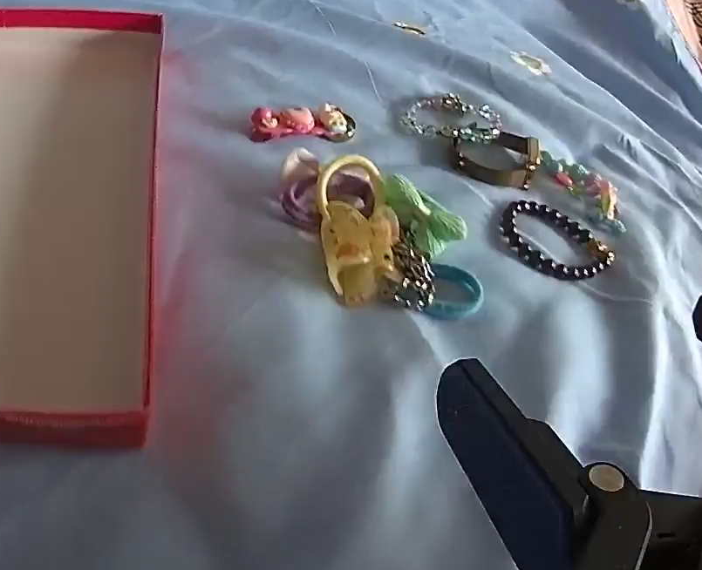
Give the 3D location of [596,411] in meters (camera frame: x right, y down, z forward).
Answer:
(0.110, 0.057, 0.215)

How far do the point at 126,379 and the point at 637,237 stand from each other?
0.997 feet

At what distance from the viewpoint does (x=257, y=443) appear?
171mm

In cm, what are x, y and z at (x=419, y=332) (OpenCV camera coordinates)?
(2.8, 2.0, 22.1)

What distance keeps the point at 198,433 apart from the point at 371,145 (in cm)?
20.3

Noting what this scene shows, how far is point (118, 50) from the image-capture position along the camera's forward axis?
30.8 centimetres

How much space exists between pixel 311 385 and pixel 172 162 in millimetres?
141

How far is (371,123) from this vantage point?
326 millimetres

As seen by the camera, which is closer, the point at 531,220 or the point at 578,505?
the point at 578,505

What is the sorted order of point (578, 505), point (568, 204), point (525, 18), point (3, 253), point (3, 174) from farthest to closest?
point (525, 18) → point (568, 204) → point (3, 174) → point (3, 253) → point (578, 505)

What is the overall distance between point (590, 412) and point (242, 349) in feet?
0.49

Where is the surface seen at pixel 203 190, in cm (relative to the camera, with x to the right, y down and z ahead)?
(-7.0, -4.5, 24.8)

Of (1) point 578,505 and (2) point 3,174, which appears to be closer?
(1) point 578,505

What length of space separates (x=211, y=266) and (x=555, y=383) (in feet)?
0.51

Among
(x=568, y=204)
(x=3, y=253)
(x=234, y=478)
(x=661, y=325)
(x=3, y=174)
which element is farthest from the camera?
(x=568, y=204)

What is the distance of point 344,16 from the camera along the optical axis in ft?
1.30

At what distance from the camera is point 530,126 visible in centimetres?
37.3

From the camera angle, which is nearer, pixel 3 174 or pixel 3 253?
pixel 3 253

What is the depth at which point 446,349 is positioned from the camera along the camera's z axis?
218 mm

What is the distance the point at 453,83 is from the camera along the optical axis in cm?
37.7

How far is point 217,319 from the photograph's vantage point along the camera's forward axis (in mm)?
201

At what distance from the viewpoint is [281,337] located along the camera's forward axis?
0.20m
